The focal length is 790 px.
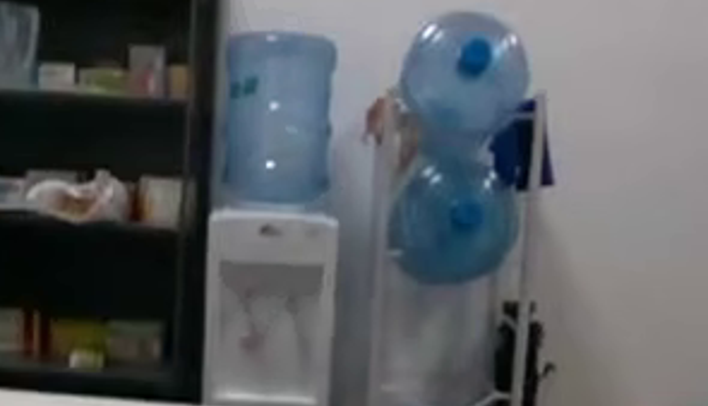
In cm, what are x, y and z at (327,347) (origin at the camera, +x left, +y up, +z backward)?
(6.5, -33.1, -180.6)

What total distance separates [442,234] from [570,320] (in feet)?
2.29

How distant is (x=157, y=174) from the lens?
2.10 m

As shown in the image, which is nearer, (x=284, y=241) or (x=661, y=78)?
(x=284, y=241)

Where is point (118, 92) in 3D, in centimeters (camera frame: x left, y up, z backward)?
(60.3, 28.3, -195.9)

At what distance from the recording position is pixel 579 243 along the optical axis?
2.21m

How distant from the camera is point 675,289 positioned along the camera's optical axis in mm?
2236

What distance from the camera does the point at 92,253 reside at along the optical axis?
2026mm

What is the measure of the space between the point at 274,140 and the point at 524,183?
1.867 ft

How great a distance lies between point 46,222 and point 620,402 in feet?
5.25

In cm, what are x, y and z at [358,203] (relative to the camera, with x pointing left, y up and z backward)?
(-0.6, -0.1, -216.5)

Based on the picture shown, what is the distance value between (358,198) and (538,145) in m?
0.54

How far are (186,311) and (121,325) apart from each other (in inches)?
8.90

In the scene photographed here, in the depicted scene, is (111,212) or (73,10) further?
(73,10)

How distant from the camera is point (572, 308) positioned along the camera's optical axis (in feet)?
7.30

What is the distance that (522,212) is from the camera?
1862 mm

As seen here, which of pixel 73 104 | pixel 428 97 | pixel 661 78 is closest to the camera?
pixel 428 97

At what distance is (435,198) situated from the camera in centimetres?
174.7

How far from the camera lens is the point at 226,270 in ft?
5.81

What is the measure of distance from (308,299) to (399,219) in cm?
27.3

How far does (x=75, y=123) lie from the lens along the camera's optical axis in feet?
6.80

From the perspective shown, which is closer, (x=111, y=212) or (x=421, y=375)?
(x=111, y=212)

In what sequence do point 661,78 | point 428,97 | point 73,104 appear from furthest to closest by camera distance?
point 661,78
point 73,104
point 428,97
